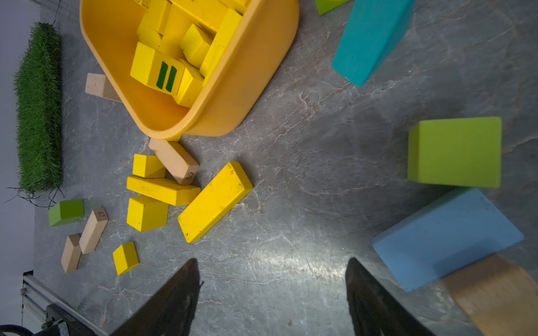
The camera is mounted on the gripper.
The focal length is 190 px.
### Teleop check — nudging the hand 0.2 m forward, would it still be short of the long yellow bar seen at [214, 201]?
No.

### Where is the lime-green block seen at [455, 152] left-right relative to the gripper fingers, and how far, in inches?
Right: 3.4 in.

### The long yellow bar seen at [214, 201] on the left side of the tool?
Yes.

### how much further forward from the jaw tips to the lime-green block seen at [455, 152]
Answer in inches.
0.8 in.

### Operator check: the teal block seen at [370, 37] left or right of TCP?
Right.

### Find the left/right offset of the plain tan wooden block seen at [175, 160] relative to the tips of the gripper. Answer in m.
Left: 0.105 m.

